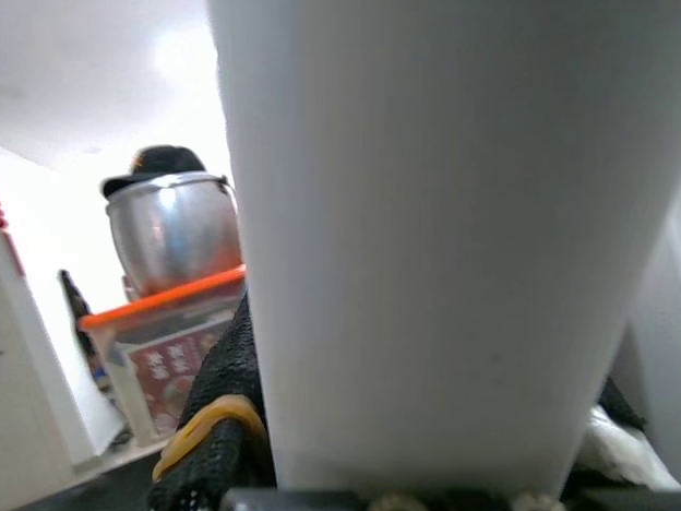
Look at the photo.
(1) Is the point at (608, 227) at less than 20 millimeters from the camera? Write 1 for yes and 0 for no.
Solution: 0
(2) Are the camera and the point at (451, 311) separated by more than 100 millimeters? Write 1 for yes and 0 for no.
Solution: 0
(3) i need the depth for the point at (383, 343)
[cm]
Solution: About 5.1 centimeters from the camera.
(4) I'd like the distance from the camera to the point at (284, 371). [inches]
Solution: Somewhere near 2.4 inches.
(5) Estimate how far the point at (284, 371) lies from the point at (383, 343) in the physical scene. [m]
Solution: Somewhere around 0.018 meters.
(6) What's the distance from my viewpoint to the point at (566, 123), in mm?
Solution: Roughly 40 millimeters from the viewpoint.
